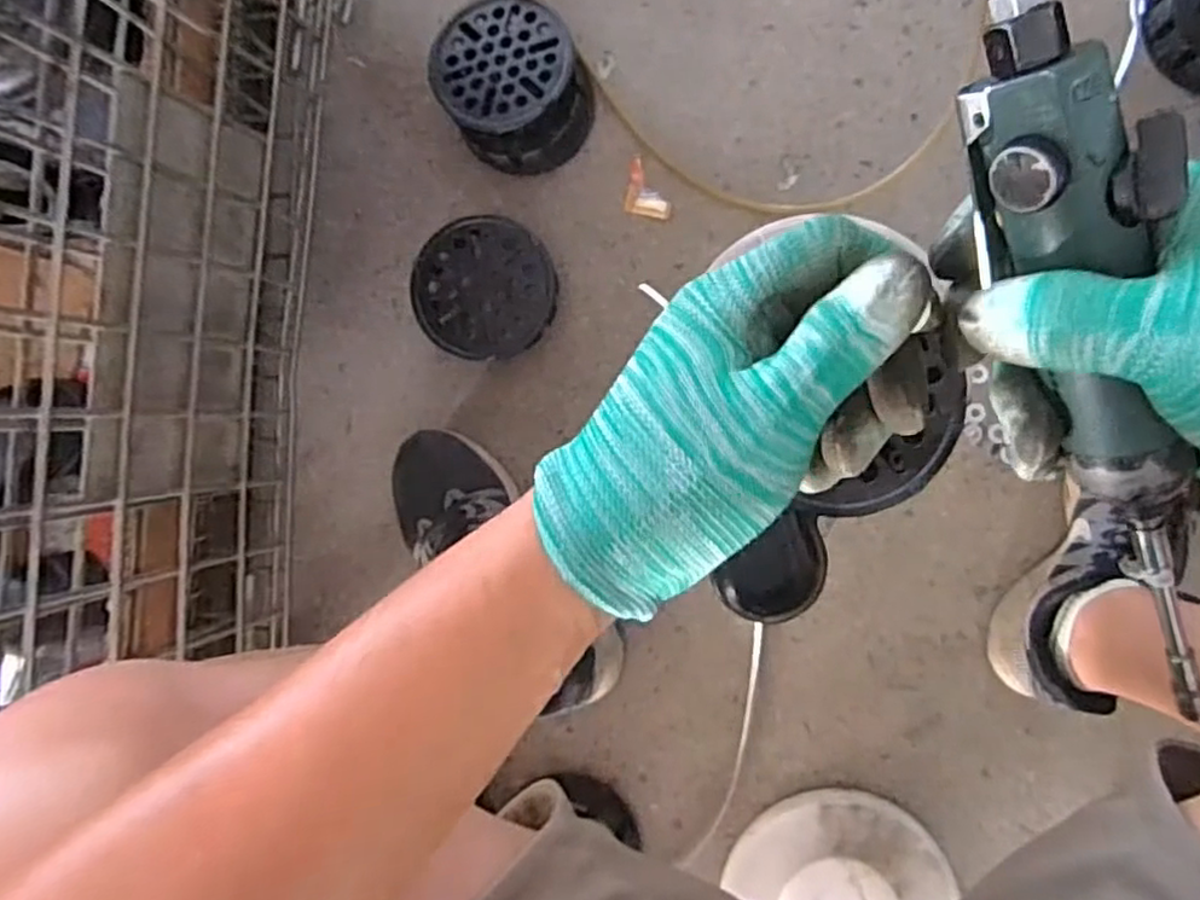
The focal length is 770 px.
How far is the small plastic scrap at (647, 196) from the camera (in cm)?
75.5
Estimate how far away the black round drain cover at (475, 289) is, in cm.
74.0
